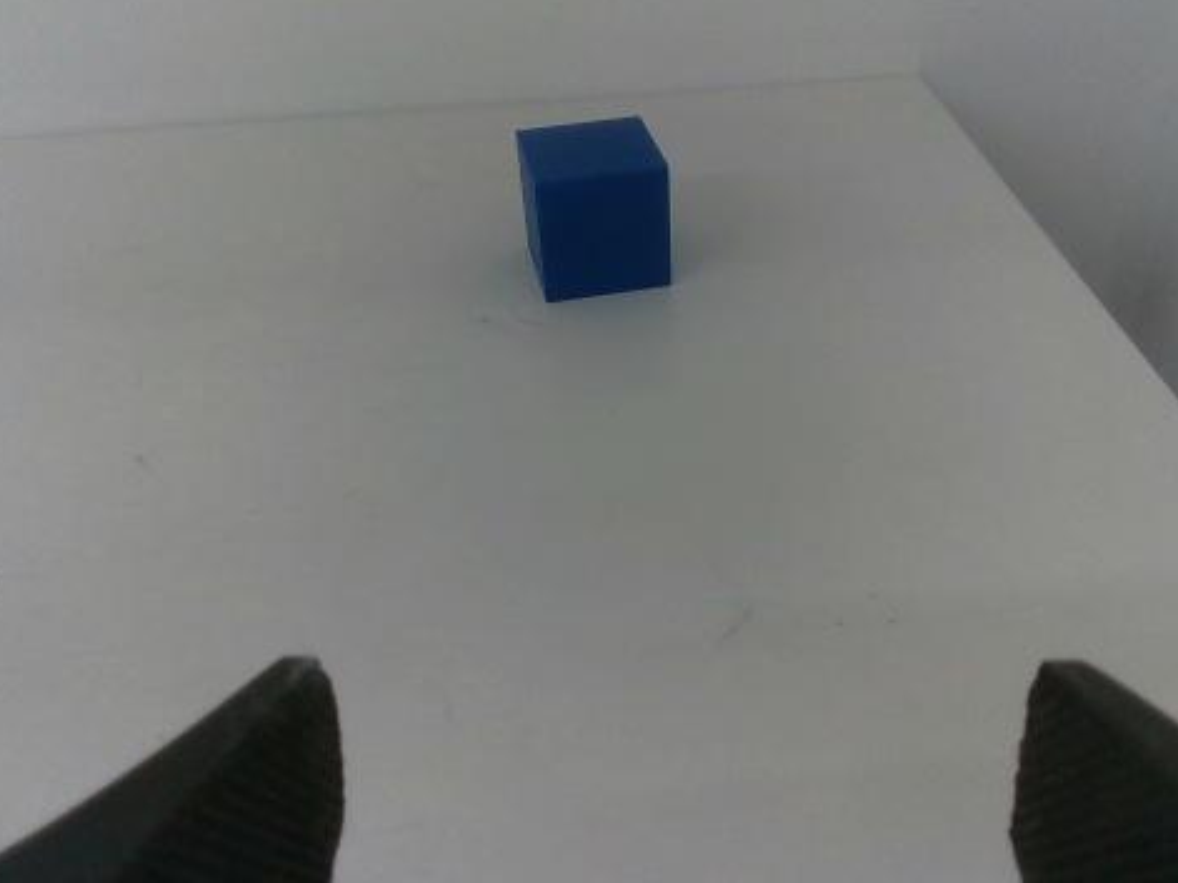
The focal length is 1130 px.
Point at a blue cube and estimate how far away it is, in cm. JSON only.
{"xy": [599, 211], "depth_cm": 42.7}
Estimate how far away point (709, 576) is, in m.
0.321
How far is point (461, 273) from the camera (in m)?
0.471
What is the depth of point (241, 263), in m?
0.485
